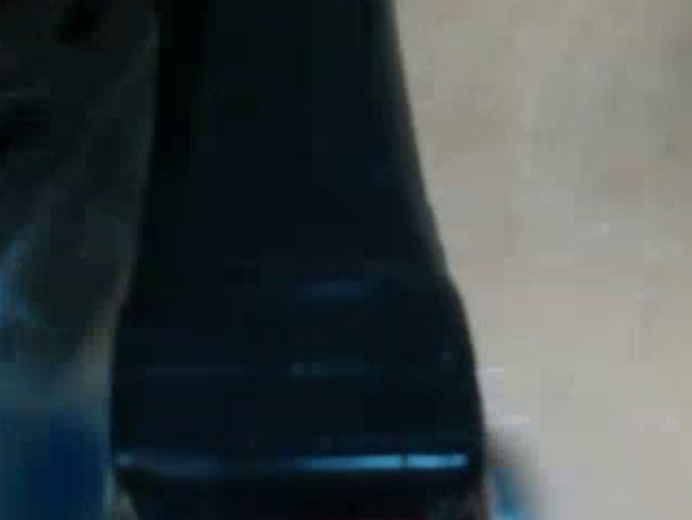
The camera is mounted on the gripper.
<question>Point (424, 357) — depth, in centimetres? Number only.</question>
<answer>9.6</answer>
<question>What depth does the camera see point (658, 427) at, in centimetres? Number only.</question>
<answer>27.3</answer>
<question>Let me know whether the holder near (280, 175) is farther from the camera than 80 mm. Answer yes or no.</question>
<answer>yes</answer>
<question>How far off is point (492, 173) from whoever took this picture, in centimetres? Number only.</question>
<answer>30.0</answer>
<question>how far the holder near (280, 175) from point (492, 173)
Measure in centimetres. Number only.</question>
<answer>19.6</answer>
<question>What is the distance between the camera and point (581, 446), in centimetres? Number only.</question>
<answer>26.8</answer>
